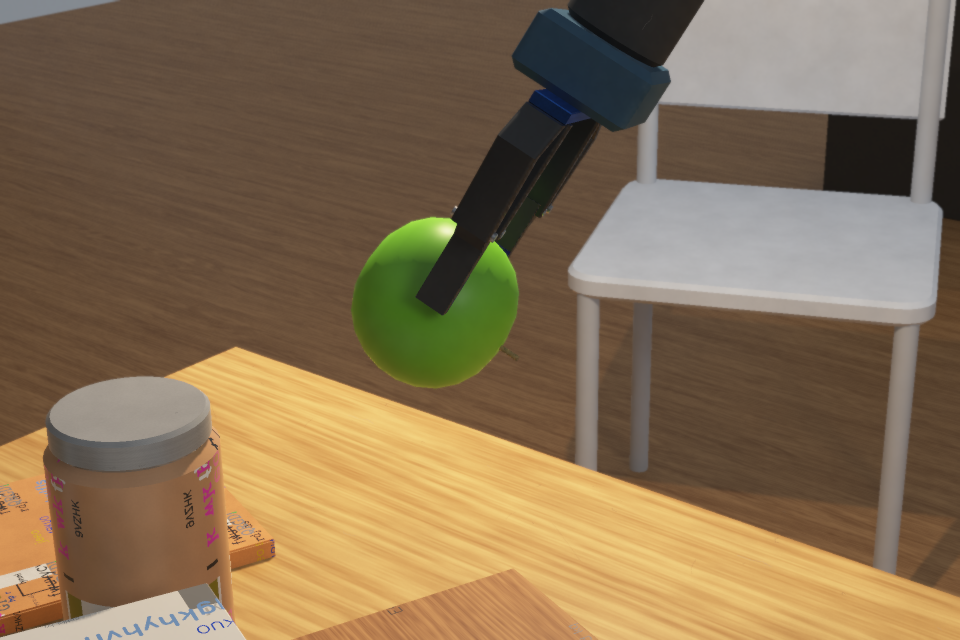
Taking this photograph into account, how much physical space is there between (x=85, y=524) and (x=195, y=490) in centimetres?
5.0

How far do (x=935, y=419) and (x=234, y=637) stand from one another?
2134 mm

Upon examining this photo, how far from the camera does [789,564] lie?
872 millimetres

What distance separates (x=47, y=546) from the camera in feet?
2.885

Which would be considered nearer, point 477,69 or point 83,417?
point 83,417

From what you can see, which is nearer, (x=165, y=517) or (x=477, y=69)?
(x=165, y=517)

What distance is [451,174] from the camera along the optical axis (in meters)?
3.912

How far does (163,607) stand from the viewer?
0.674 metres

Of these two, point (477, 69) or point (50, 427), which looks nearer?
point (50, 427)

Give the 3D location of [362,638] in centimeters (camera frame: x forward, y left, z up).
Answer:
(81.1, 5.9, -16.1)

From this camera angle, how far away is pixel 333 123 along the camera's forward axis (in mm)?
4366

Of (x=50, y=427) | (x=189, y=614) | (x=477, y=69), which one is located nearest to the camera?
(x=189, y=614)

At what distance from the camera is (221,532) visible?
74.3 centimetres

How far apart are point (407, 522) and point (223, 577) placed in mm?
188

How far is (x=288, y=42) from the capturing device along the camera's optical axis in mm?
5322

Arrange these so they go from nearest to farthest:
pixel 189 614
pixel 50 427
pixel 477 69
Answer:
pixel 189 614 < pixel 50 427 < pixel 477 69

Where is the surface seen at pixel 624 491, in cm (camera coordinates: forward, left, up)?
(95.2, -8.6, -10.2)

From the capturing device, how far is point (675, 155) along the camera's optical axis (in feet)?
13.251

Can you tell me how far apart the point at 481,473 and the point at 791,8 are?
1346 millimetres

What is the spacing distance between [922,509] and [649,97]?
5.795 ft

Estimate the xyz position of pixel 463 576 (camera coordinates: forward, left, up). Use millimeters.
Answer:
(865, 9, -138)

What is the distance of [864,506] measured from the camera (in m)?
2.348

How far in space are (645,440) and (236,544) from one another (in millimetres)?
1608
